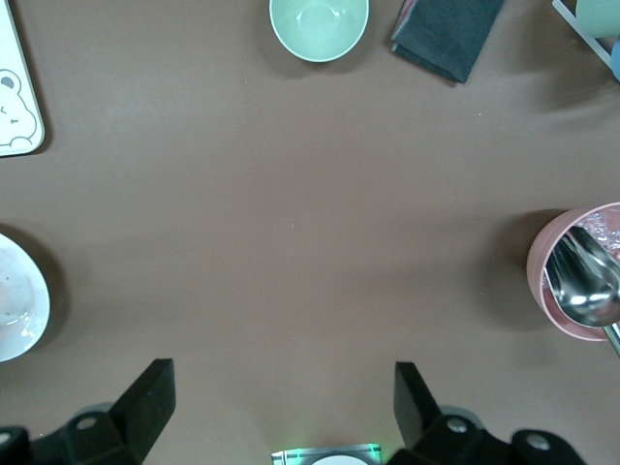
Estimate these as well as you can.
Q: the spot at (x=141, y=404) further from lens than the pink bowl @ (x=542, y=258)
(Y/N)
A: N
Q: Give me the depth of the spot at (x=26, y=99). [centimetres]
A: 51.4
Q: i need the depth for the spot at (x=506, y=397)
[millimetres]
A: 650
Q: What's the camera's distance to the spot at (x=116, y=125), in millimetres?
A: 528
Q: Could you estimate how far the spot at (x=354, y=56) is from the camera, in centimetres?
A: 51.4
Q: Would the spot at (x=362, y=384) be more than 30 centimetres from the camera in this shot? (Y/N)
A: Y
